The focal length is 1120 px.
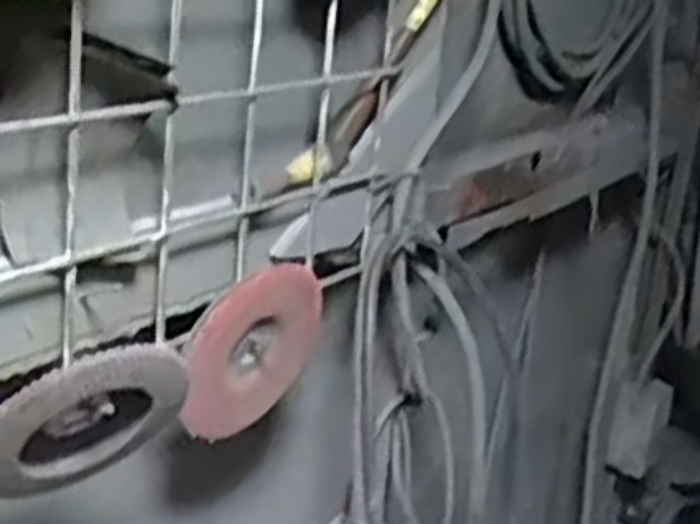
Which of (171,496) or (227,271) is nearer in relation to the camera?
(227,271)

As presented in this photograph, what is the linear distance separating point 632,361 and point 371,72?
0.692 m

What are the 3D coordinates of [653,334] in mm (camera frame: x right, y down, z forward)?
(318, 76, 1186)

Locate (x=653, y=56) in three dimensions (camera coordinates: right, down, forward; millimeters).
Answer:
(279, -189, 1031)

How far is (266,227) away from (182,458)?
13.9 centimetres

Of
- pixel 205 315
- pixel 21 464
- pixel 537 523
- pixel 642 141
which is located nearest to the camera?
pixel 21 464

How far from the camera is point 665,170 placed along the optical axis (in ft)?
3.305

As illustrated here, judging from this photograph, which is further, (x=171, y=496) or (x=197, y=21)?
(x=171, y=496)

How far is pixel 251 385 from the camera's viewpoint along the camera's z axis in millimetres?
539

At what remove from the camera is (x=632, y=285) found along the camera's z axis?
1.135m

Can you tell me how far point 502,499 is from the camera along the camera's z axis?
117.0cm

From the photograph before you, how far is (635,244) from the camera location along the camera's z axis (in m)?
1.097

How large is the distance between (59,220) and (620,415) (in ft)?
2.812

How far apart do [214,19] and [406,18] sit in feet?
0.395

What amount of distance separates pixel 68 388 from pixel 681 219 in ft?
2.728

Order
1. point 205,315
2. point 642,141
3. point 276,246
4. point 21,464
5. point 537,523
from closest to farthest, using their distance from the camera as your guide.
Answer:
point 21,464, point 205,315, point 276,246, point 642,141, point 537,523

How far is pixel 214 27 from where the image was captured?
0.514 m

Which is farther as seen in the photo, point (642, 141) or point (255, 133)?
point (642, 141)

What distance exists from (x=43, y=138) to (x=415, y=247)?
26.5cm

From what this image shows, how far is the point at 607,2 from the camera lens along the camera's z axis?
0.981 metres

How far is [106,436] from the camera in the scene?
46.5cm

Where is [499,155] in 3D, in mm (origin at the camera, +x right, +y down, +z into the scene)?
(121, -86, 908)

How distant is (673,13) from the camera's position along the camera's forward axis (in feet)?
3.420
